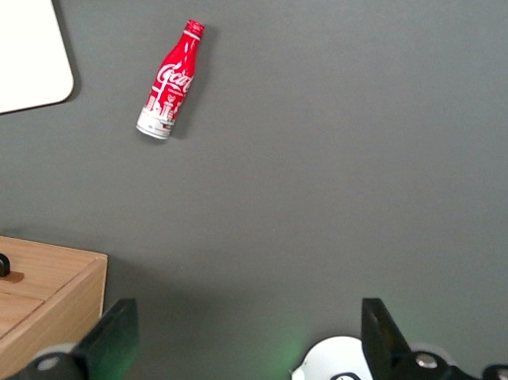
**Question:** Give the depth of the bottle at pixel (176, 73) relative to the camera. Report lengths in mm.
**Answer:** About 575 millimeters.

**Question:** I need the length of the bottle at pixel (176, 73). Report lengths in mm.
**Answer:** About 188 millimeters.

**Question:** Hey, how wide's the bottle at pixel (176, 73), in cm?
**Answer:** About 5.2 centimeters.

